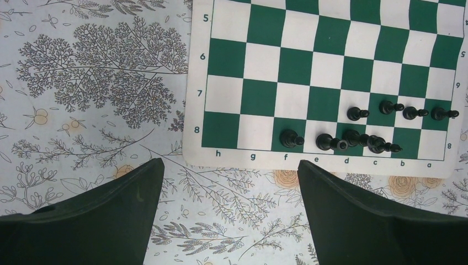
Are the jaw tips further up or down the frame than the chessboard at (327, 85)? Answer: down
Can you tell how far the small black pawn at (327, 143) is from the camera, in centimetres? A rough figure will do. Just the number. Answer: 25
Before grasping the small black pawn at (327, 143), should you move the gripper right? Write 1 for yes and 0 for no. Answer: 1
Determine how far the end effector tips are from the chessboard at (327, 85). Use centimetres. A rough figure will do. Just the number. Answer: 17
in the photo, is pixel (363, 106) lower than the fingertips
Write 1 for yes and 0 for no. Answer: 0
